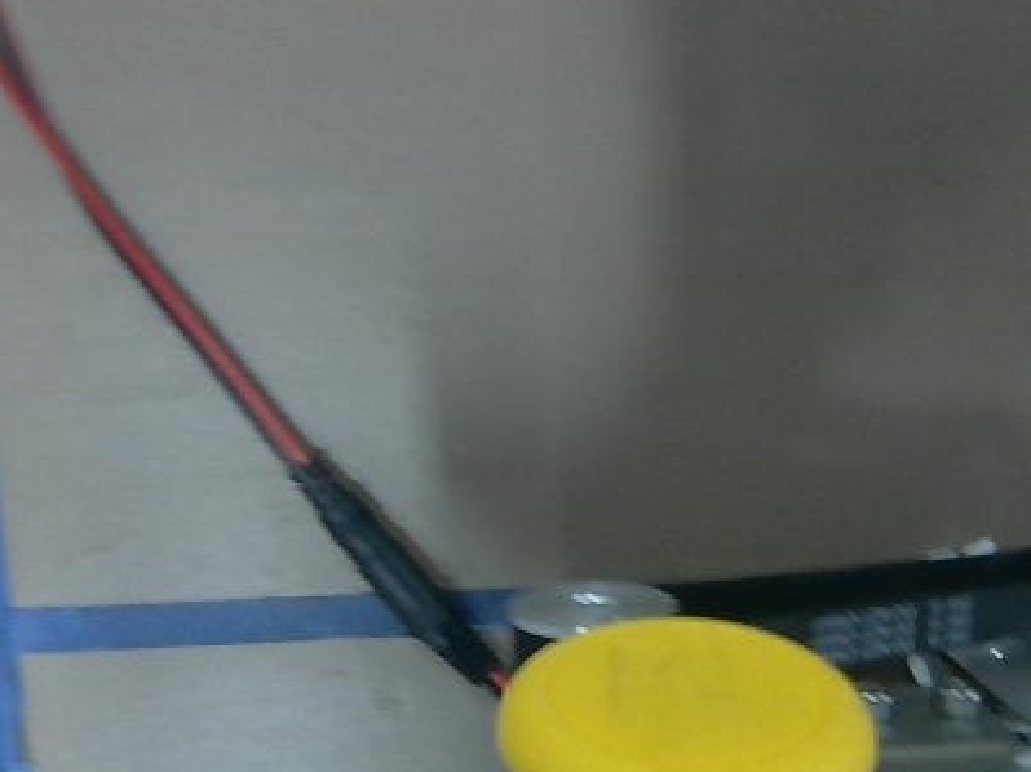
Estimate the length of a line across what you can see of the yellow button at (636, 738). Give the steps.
True span ≈ 4.4 cm
Edges: (497, 738), (877, 738)
Span in the image = 877 - 497 = 380 px
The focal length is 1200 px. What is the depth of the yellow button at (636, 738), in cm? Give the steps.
Distance from the camera = focal length × true span / span in the image = 1200 × 4.4 / 380 = 13.9 cm
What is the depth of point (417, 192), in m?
0.24
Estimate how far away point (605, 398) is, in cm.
25.1
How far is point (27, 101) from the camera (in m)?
0.23
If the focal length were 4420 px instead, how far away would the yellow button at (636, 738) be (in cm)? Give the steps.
Distance from the camera = focal length × true span / span in the image = 4420 × 4.4 / 380 = 51.2 cm
